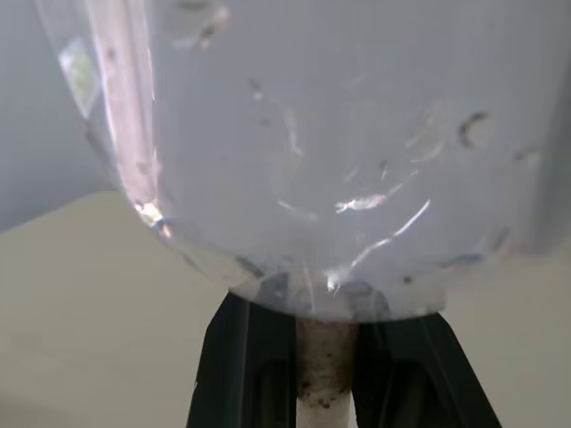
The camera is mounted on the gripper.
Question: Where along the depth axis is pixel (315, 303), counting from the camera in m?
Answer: Around 0.07 metres

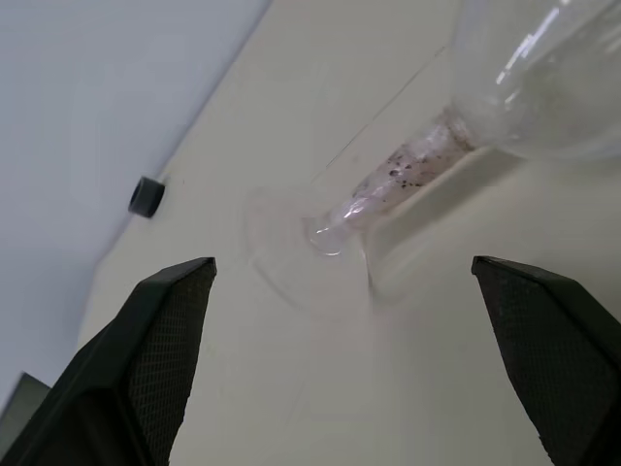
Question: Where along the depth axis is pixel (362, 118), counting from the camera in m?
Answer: Around 0.23 metres

